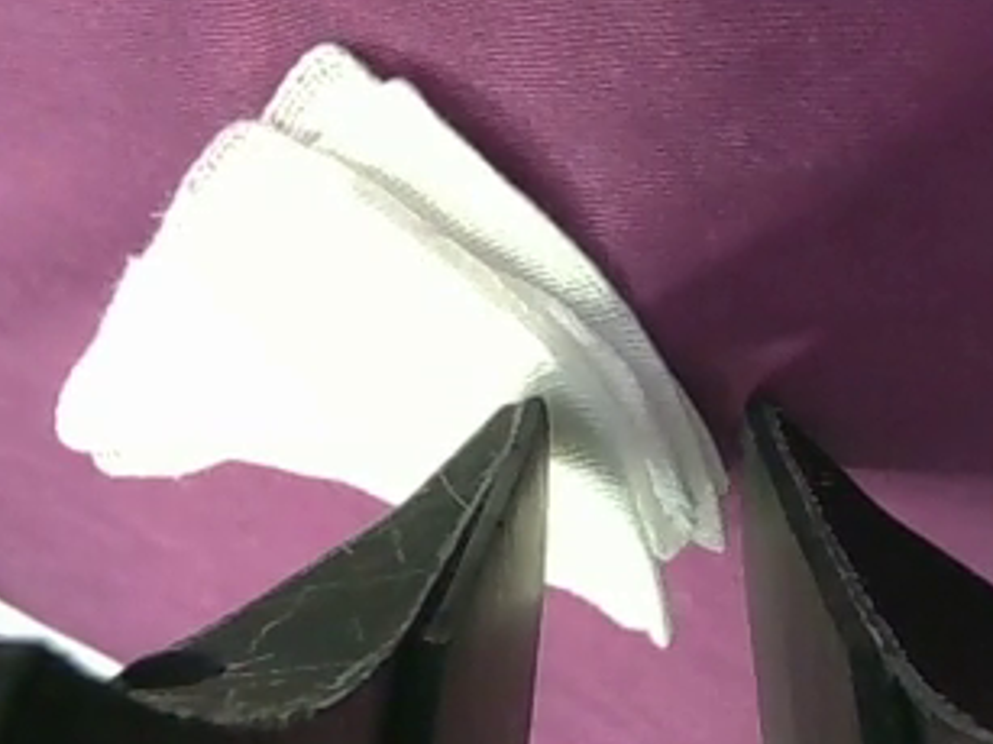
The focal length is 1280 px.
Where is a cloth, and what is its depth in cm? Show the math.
Pixel: (344, 292)
Edges: (163, 228), (719, 525)
Apparent size = √((719 − 163)² + (525 − 228)²) = 630 px
True size ≈ 7.3 cm
Distance = focal length × true size ÷ apparent size = 1280 × 7.3 ÷ 630 = 14.8 cm
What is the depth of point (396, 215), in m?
0.132
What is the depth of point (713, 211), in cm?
12.1
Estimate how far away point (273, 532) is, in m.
0.235
